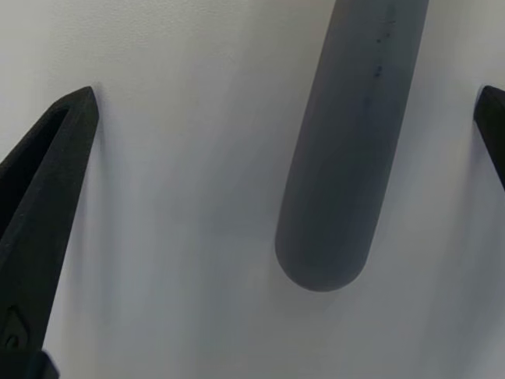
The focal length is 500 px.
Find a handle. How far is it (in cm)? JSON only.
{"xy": [353, 117], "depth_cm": 10.8}
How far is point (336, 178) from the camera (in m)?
0.112
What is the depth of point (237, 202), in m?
0.138
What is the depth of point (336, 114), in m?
0.108
